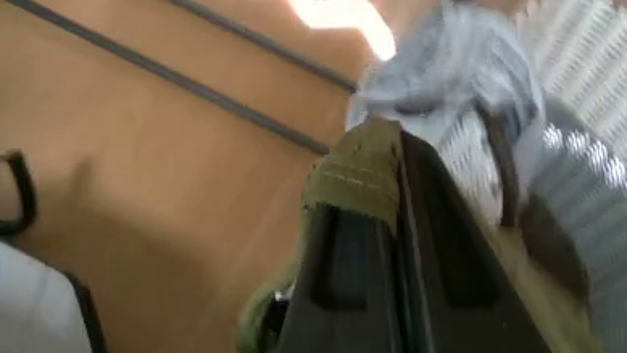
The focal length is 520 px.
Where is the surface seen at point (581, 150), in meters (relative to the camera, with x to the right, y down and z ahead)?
(0.360, -0.035, 0.683)

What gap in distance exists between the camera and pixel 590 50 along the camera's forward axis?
24.52 inches

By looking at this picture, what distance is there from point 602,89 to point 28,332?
2.264ft

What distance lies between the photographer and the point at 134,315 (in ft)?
2.43

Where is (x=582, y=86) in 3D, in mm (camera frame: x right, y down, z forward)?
(343, -115, 646)

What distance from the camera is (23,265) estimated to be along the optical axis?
0.55 metres

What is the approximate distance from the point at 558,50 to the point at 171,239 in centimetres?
59.0

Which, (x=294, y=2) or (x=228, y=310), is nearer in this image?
(x=228, y=310)

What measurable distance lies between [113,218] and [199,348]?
22.5cm

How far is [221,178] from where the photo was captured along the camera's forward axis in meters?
0.83

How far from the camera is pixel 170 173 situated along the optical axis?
0.82 m

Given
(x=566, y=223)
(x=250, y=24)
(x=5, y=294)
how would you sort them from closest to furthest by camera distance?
(x=5, y=294)
(x=566, y=223)
(x=250, y=24)

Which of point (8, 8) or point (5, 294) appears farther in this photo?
point (8, 8)

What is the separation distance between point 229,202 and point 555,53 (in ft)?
1.66

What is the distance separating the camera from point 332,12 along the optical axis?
39.38 inches

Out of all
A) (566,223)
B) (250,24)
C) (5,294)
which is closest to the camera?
(5,294)

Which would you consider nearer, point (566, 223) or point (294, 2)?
point (566, 223)

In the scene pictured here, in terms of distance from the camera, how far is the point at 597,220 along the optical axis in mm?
692

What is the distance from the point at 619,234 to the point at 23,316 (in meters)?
0.69

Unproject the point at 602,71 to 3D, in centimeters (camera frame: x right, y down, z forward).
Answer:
(35.7, -13.0, 62.4)

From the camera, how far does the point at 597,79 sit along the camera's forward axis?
63.2cm

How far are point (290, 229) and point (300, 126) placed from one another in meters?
0.18

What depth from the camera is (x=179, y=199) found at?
806 millimetres
